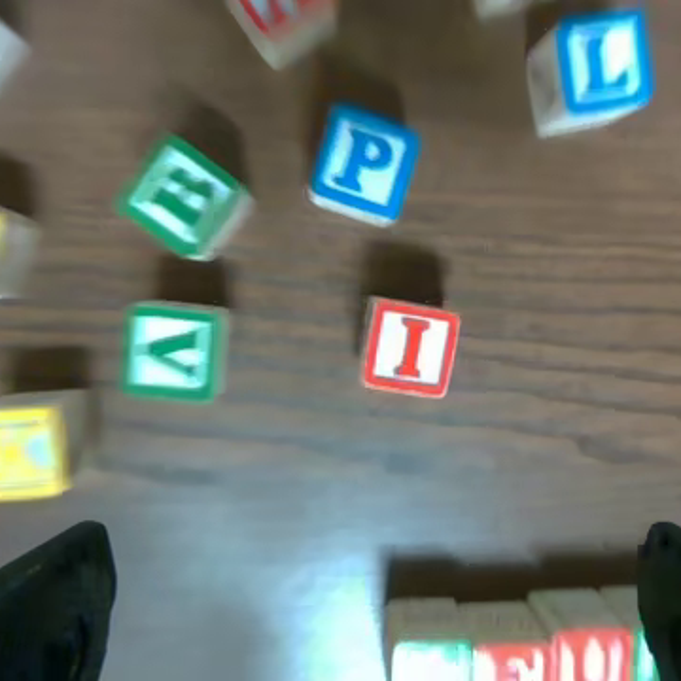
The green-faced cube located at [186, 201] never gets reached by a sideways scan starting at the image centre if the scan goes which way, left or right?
right
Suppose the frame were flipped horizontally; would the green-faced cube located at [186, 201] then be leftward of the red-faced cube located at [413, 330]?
no
